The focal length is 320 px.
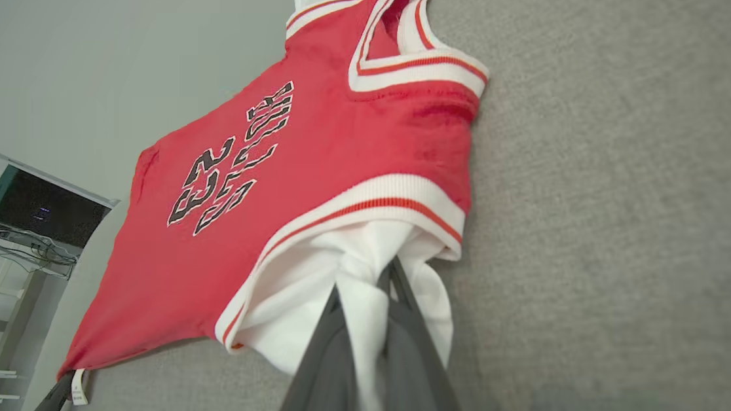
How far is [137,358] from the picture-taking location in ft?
0.742

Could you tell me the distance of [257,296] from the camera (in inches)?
4.90

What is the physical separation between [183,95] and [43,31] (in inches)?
10.39

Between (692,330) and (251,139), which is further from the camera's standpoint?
(251,139)

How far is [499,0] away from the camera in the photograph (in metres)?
0.191

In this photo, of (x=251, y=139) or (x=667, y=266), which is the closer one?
(x=667, y=266)

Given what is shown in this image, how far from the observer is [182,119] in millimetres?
804

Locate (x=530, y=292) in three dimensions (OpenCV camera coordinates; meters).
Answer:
(0.054, 0.028, 0.104)

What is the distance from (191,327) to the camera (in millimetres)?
182

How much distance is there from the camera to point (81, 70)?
699 millimetres

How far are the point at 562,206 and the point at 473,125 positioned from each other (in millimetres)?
57

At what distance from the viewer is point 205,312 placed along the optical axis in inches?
6.76

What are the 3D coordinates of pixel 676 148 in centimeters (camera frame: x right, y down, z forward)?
(9.8, -1.8, 10.1)

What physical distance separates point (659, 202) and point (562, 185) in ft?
0.091

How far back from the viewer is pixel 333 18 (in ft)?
0.841

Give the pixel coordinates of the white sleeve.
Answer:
(300, 312)

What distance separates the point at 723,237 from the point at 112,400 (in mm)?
345

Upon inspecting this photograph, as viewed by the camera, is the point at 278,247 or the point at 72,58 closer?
the point at 278,247
